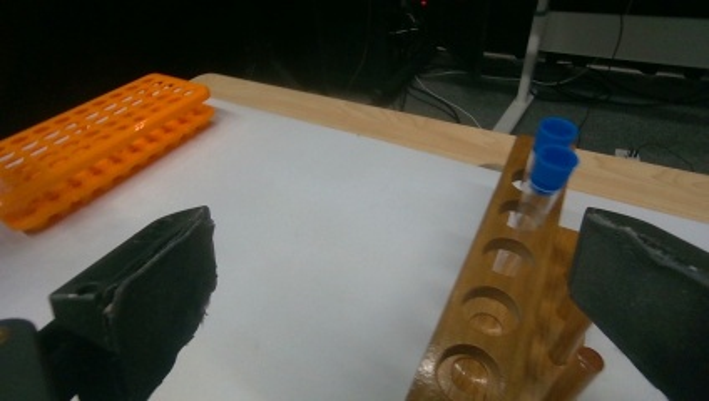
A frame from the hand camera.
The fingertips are 14.2 cm off the table.
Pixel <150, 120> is 4.6 cm above the table.
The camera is 22.2 cm above the table.
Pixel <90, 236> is 0.0 cm above the table.
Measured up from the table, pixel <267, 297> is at 0.0 cm.
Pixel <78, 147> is 4.7 cm above the table.
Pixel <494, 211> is 8.5 cm above the table.
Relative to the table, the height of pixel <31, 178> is 4.4 cm.
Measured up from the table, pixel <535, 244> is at 8.5 cm.
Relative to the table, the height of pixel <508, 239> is 8.5 cm.
